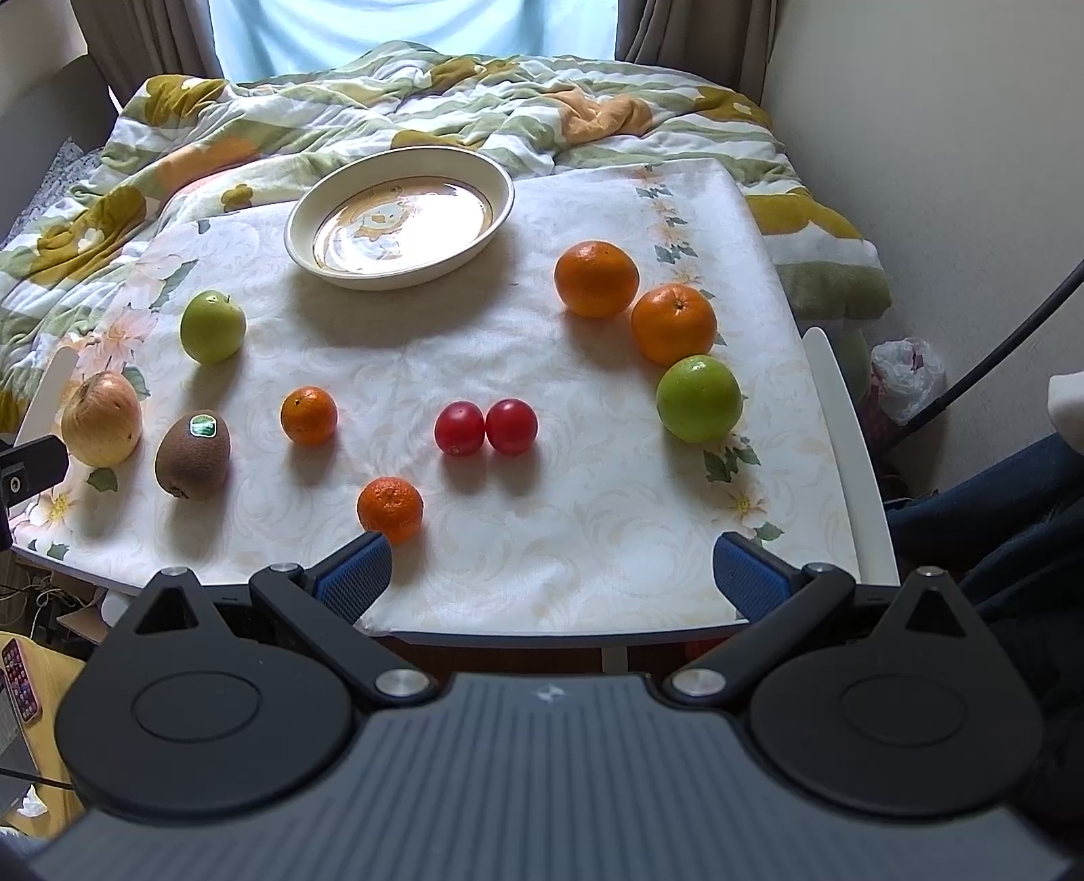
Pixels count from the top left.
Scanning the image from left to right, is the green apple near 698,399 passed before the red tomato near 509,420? no
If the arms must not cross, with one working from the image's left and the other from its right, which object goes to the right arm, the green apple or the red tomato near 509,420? the green apple
